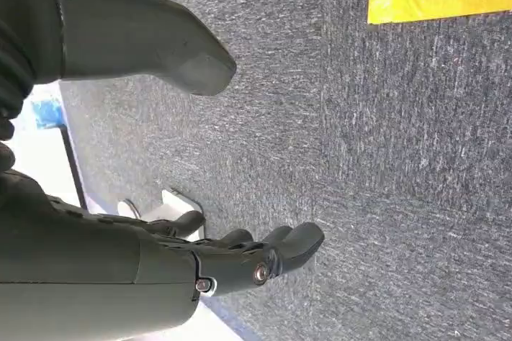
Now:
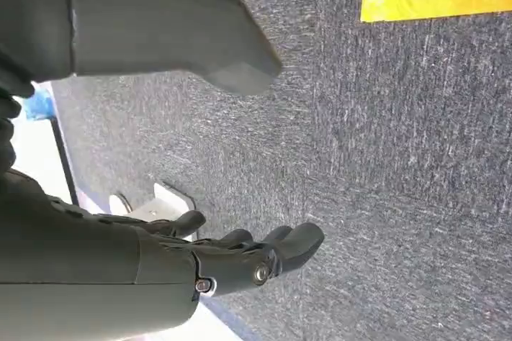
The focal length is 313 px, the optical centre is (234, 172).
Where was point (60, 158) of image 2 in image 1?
[70, 166]
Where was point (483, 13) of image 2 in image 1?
[494, 12]
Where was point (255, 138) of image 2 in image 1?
[262, 143]
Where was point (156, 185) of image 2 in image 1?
[164, 191]
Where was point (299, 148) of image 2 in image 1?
[307, 152]
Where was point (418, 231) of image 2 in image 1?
[430, 235]
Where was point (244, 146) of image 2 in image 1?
[251, 151]
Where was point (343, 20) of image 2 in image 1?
[350, 23]
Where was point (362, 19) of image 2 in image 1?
[369, 21]
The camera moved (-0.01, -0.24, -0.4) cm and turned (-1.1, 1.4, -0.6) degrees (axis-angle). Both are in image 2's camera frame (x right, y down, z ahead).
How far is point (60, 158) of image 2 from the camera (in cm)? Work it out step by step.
In image 1: (70, 166)
Lens distortion: small
Corrected for the turn = (70, 166) rotated by (1.1, -1.4, 0.6) degrees = (60, 158)
Shift in x = 60 − 60 = 0 px, too small to triangulate
Depth ≈ 259.7 cm
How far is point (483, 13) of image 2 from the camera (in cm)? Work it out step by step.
In image 1: (494, 12)
Lens distortion: small
Corrected for the turn = (494, 12) rotated by (1.1, -1.4, 0.6) degrees = (485, 10)
Shift in y = 10 − 13 = -3 px, too small to triangulate
Depth ≈ 44.0 cm
